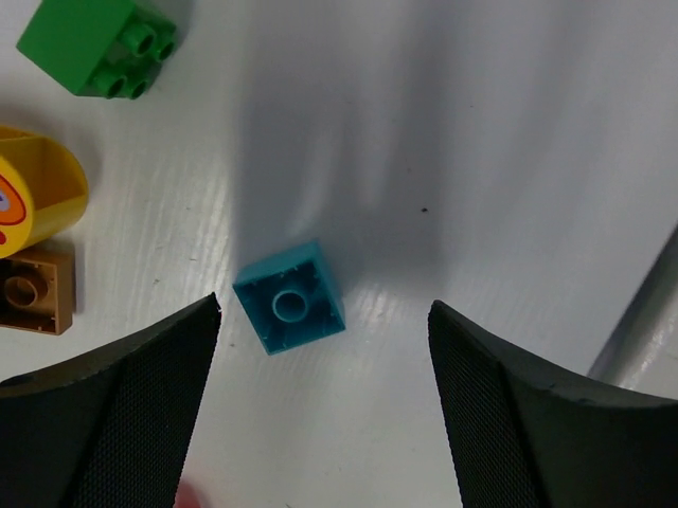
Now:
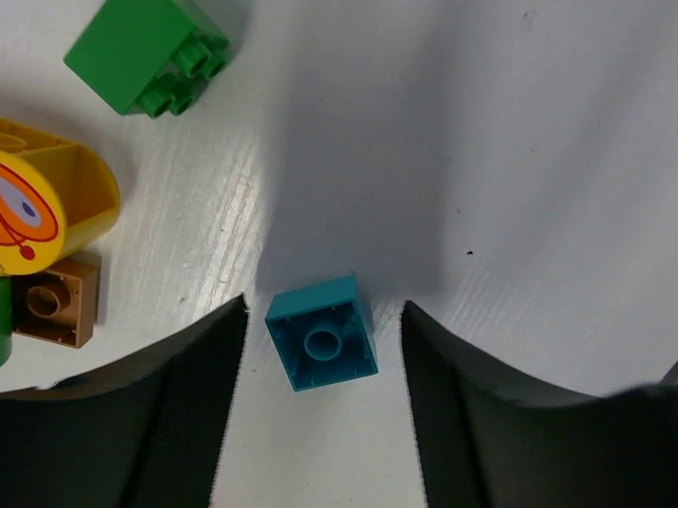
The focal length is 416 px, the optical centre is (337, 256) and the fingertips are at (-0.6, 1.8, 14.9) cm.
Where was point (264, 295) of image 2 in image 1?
[234, 269]
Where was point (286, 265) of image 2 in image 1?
[252, 237]
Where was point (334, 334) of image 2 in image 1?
[301, 295]
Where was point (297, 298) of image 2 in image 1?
[263, 265]
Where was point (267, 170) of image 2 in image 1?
[226, 147]
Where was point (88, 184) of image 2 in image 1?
[55, 173]
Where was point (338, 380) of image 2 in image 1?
[308, 340]
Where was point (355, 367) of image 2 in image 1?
[323, 326]
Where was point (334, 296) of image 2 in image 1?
[297, 259]
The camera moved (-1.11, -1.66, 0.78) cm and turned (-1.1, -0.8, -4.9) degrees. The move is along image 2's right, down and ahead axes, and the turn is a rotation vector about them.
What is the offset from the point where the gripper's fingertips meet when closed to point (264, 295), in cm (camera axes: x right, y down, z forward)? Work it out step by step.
In image 1: (234, 269)
Lens distortion: small
With the camera's turn undone = (234, 269) rotated by (1.1, 0.8, 4.9) degrees = (240, 252)
Disparity in y = 252 - 295 = -43 px
Pixels from centre = 252 - 256 = -4 px
Depth = (focal length * move down - pixels from centre * move ahead) / disparity = (416 * (-1.66) - (-4) * 0.78) / (-43) = (-690.56 - (-3.12)) / (-43) = -687.44 / (-43) = 16.0 cm
Right of the camera = (x - centre x) * depth / focal length = (264 - 337) * 16.0 / 416 = -2.8 cm
Down from the camera = (y - centre y) * depth / focal length = (295 - 256) * 16.0 / 416 = 1.5 cm
From the fingertips = (right, down, depth) - fingertips = (-2.8, 1.5, 16.0) - (-0.6, 1.8, 14.9) = (-2.2, -0.3, 1.1) cm
Is that point where the fingertips would close? maybe
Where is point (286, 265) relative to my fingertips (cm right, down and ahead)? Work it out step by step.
In image 1: (252, 237)
Lens distortion: small
With the camera's turn undone = (252, 237) rotated by (1.1, 0.8, 4.9) degrees = (260, 222)
Disparity in y = 222 - 265 = -43 px
Pixels from centre = 222 - 256 = -34 px
Depth = (focal length * move down - pixels from centre * move ahead) / disparity = (416 * (-1.66) - (-34) * 0.78) / (-43) = (-690.56 - (-26.52)) / (-43) = -664.04 / (-43) = 15.4 cm
Right of the camera = (x - centre x) * depth / focal length = (286 - 337) * 15.4 / 416 = -1.9 cm
Down from the camera = (y - centre y) * depth / focal length = (265 - 256) * 15.4 / 416 = 0.3 cm
From the fingertips = (right, down, depth) - fingertips = (-1.9, 0.3, 15.4) - (-0.6, 1.8, 14.9) = (-1.3, -1.5, 0.5) cm
Is that point where the fingertips would close? maybe
